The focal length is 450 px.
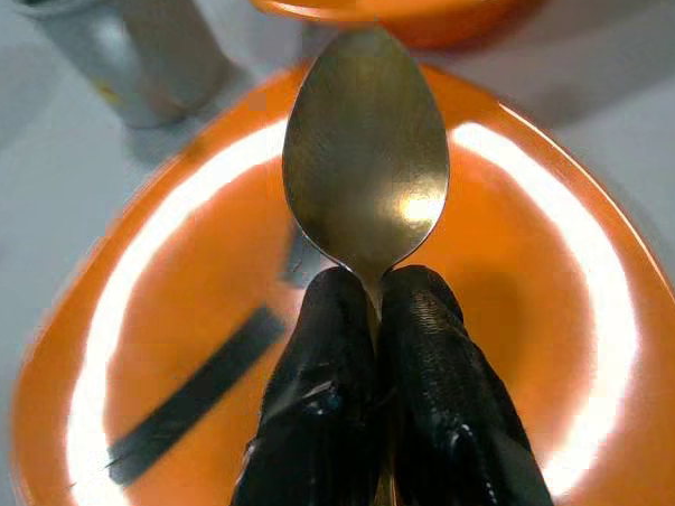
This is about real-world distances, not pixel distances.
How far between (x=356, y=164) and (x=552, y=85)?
13.4 centimetres

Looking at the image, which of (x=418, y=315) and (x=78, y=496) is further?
(x=78, y=496)

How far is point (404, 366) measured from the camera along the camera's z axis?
0.219ft

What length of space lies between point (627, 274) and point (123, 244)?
0.200 m

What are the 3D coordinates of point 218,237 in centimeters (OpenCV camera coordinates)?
(-5.2, -0.7, 20.2)

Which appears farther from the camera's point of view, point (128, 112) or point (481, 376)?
point (128, 112)

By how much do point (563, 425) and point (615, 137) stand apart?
0.111 metres

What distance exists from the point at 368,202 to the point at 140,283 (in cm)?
13.6

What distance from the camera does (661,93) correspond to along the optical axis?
180mm

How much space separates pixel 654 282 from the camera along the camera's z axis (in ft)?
0.459

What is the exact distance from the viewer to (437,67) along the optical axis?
0.215 metres

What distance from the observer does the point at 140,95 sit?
0.759 feet

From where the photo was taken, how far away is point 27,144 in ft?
0.968

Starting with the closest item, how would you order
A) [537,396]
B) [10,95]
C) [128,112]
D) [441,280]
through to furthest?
[441,280] < [537,396] < [128,112] < [10,95]

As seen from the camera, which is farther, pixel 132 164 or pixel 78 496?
pixel 132 164

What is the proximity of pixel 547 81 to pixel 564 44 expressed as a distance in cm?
2.6

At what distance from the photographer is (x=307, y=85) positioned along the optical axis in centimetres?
10.7

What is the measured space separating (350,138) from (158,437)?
13.0cm

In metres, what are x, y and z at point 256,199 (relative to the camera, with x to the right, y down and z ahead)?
(-0.036, -0.024, 0.205)

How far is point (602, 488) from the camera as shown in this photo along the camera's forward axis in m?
0.120

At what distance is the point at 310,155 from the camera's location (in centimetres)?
10.8

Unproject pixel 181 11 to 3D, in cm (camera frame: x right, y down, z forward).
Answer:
(-7.9, -12.3, 23.2)

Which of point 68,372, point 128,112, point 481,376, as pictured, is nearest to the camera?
point 481,376
